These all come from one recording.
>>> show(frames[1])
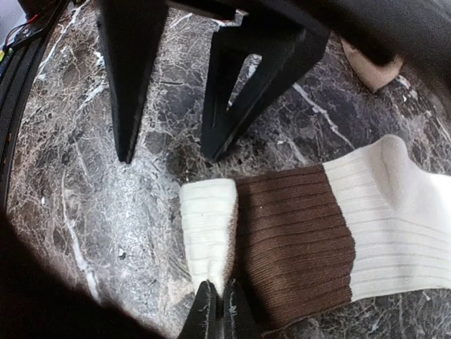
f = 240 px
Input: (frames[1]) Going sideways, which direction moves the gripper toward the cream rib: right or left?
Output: Right
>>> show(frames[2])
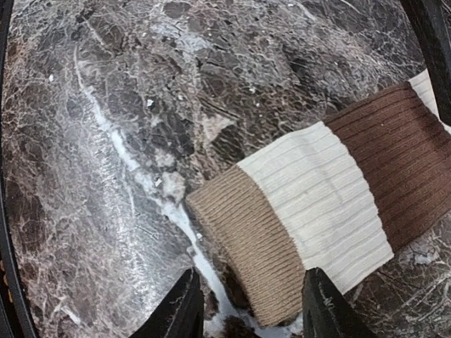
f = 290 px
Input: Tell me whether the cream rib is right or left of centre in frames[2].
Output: Right
